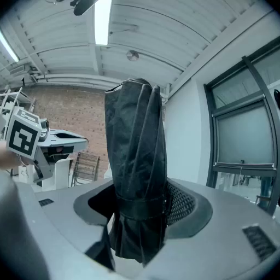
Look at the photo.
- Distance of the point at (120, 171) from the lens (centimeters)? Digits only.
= 8.0
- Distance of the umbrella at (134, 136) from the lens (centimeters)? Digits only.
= 7.8
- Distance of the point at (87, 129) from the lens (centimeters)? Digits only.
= 192.3
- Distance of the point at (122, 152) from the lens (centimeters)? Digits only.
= 8.0
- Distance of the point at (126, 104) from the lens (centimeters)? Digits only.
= 7.9
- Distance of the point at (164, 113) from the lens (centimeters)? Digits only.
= 208.6
